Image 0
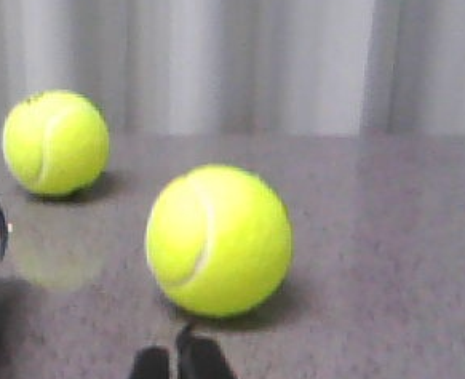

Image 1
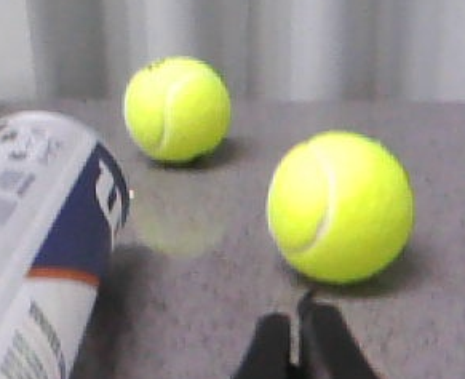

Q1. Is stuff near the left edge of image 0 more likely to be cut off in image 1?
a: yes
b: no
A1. b

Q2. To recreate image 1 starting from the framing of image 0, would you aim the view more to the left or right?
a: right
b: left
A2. b

